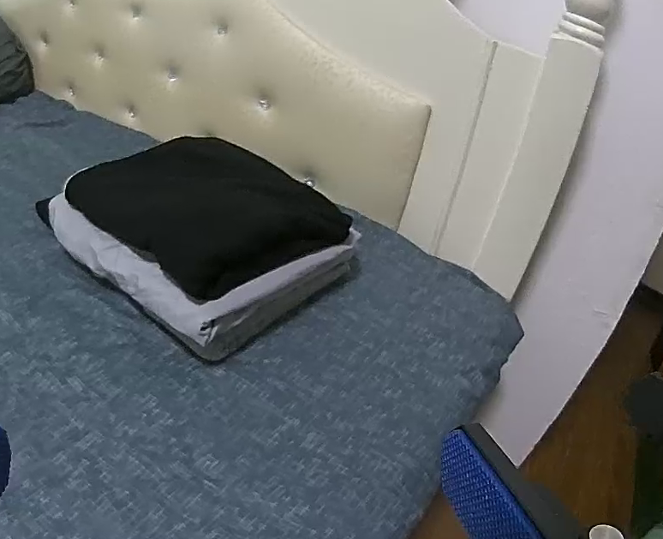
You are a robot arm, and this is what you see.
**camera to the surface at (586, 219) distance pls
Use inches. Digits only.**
26.7

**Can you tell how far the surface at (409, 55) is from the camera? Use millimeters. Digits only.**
651

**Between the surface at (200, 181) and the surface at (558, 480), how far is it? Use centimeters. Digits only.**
113.7

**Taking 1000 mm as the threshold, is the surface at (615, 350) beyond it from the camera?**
yes

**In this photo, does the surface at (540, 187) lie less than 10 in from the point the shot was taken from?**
no

